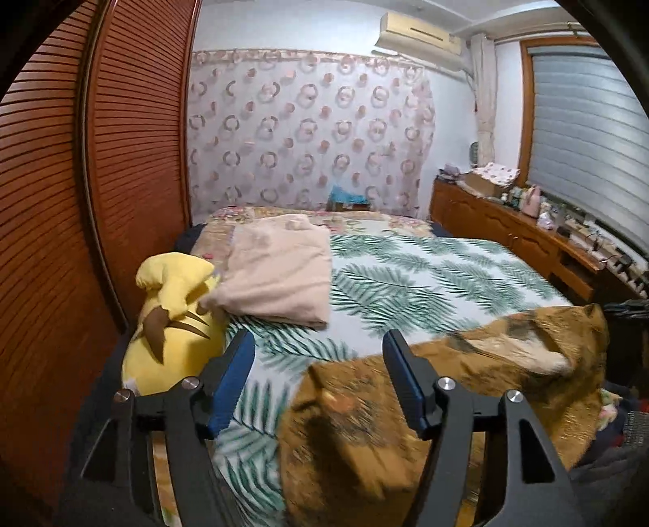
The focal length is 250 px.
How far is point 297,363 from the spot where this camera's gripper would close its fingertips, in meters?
0.13

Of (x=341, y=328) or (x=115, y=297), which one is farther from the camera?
(x=115, y=297)

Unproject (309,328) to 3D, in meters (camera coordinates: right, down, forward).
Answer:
(-0.011, 0.065, 0.289)

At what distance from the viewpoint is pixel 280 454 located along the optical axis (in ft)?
0.51

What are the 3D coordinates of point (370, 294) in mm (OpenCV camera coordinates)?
(73, 30, 347)

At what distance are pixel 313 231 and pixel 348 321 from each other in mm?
180

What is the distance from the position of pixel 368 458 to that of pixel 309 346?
14.7 centimetres

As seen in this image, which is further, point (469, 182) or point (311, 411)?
point (469, 182)

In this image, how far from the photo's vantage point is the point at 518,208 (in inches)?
55.03

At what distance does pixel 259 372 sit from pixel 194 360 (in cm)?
16.2

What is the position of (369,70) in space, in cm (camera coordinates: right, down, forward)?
(42.7, -169.5, 156.0)

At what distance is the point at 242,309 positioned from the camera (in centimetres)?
28.3

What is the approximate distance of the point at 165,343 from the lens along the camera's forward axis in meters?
0.32

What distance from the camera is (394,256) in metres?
0.45

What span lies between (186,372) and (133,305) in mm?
536

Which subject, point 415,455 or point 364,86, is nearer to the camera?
point 415,455

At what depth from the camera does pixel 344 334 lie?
0.28 m

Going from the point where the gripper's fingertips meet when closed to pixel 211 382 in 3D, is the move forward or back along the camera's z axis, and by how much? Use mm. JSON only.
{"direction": "back", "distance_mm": 56}

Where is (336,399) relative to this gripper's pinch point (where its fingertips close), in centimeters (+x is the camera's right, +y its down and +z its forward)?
(1.4, 6.1, 4.1)

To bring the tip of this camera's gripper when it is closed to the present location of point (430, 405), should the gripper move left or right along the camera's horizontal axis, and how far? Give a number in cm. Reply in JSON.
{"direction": "right", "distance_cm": 3.5}

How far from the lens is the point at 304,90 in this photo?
1.63 meters

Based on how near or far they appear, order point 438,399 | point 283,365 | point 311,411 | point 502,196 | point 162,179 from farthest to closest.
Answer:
point 502,196
point 162,179
point 283,365
point 311,411
point 438,399

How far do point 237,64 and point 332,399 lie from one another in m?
2.27

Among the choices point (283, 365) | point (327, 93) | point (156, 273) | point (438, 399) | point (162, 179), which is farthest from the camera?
point (327, 93)

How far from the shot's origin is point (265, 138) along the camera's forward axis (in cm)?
179.2

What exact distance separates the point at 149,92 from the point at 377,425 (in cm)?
108.6

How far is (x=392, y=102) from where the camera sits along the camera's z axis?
171.9cm
